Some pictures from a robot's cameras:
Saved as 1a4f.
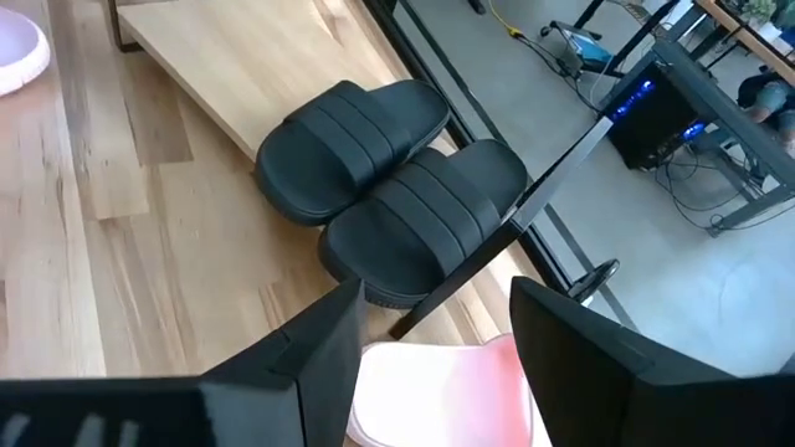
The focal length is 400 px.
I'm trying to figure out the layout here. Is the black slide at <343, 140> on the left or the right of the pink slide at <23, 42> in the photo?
Right
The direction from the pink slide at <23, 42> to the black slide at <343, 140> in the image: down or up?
Down
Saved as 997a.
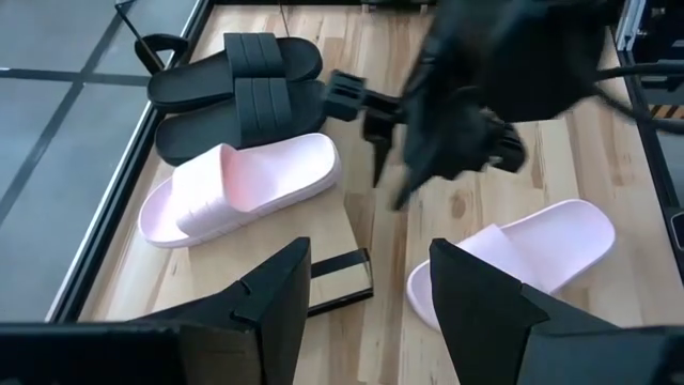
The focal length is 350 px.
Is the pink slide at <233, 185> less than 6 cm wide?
No
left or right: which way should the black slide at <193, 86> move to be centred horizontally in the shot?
Right
